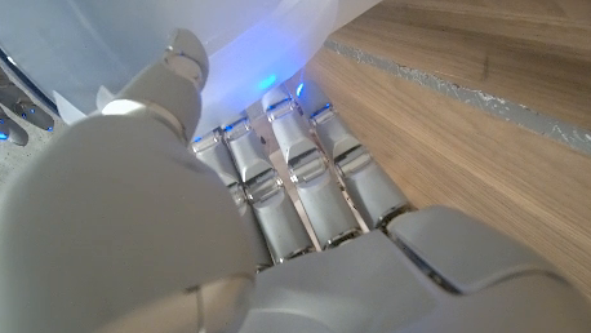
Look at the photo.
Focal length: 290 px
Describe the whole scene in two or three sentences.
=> A silver-grey robot hand is reaching toward a smooth, pale, translucent object, with blue light glowing near its fingertips. Below is a wooden surface with a scuffed grey strip running across it. Part of another robot hand shows at the left edge.
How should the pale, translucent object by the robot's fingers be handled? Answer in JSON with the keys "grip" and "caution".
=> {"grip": "Hold it gently, with the fingers on one side and the thumb on the other.", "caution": "Avoid squeezing hard, as it may bend, and keep it steady in case it holds something."}
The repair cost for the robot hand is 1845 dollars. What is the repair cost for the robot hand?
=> The repair cost is 1845 dollars.
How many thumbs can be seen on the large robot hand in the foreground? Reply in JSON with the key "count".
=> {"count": 1}
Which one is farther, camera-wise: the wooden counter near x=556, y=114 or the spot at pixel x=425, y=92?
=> The spot at pixel x=425, y=92
